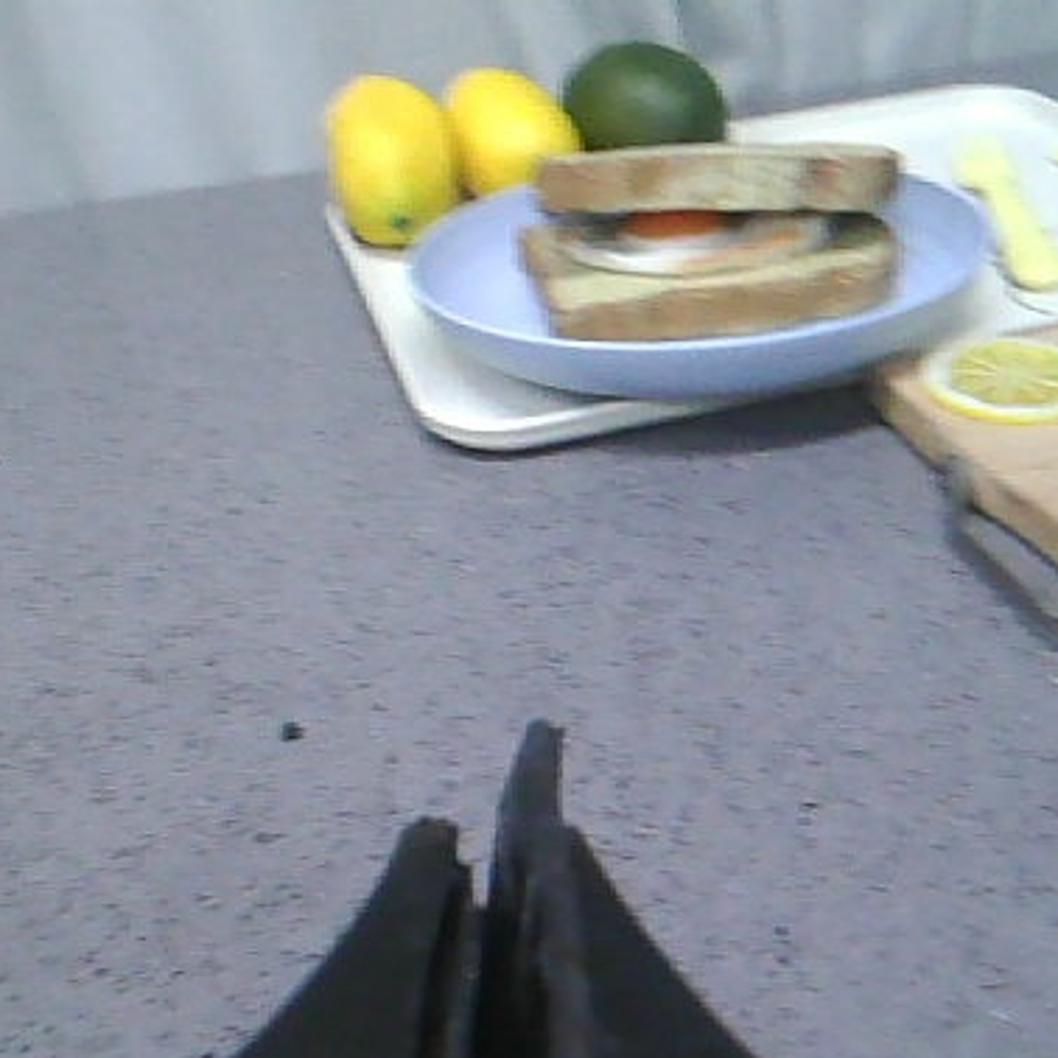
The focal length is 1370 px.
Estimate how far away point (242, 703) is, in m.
0.39
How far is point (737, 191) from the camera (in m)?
0.50
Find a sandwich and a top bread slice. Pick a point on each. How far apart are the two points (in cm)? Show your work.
Sandwich: pixel (675, 239), depth ≈ 52.3 cm
Top bread slice: pixel (849, 180), depth ≈ 50.6 cm
Offset across the image ≈ 6.4 cm
Depth offset = 52.3 − 50.6 = 1.7 cm
Straight-line distance = √(offset across the image² + depth offset²) = √(6.4² + 1.7²) = 6.6 cm
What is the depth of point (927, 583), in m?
0.41
